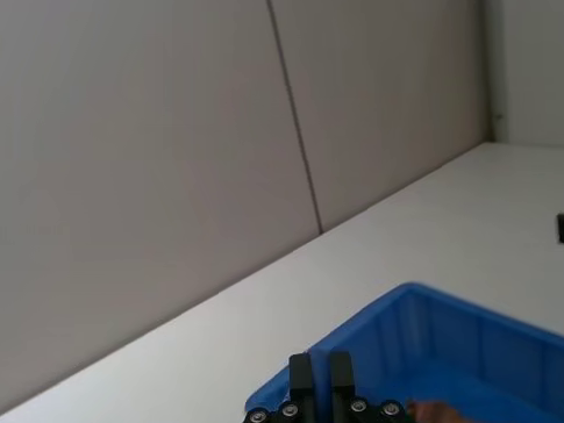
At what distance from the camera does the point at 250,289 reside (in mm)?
559

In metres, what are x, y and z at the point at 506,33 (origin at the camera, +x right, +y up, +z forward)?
(0.367, 0.292, 0.732)

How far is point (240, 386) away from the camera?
1.361 ft

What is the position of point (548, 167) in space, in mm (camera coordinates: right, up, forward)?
(413, 68, 693)

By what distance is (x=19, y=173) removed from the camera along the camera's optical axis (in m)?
0.43

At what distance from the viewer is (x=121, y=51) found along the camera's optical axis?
0.47 m

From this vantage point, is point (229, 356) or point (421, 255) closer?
point (229, 356)

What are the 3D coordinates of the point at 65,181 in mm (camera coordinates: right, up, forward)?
(-212, 29, 454)

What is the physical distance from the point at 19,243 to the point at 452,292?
43.2cm

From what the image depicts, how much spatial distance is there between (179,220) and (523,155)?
585 millimetres

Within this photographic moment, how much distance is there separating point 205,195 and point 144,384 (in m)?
0.22

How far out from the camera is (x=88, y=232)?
0.47 metres

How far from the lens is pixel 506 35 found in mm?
733

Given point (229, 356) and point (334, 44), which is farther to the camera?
point (334, 44)

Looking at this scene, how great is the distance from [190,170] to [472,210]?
1.260 feet

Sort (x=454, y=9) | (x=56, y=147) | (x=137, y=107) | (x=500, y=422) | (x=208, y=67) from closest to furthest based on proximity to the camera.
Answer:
(x=500, y=422)
(x=56, y=147)
(x=137, y=107)
(x=208, y=67)
(x=454, y=9)

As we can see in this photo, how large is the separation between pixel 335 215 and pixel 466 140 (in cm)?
32.8

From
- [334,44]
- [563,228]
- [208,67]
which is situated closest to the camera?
[563,228]

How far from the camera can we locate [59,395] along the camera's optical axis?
45.2cm

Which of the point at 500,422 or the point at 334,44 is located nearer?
the point at 500,422

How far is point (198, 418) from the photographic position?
0.39 meters

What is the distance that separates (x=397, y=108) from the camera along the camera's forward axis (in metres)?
0.71

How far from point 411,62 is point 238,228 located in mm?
381
